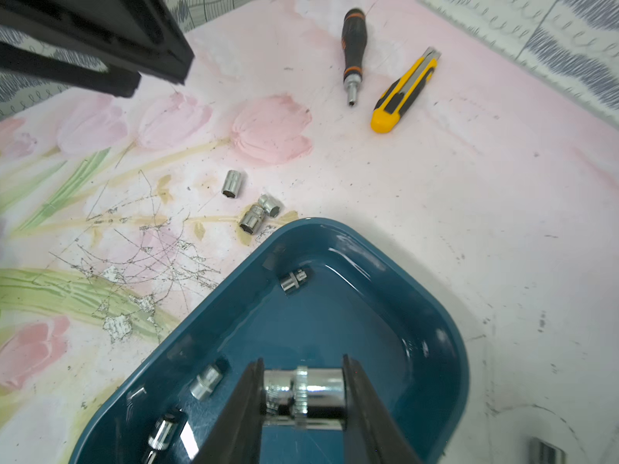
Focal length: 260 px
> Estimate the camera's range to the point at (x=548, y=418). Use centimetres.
21.9 cm
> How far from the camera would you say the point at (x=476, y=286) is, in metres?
0.259 m
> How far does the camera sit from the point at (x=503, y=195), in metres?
0.296 m
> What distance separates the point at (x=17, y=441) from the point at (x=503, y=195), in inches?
20.0 in
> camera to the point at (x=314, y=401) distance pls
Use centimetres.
8.6 cm
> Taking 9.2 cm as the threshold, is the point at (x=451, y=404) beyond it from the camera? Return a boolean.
True
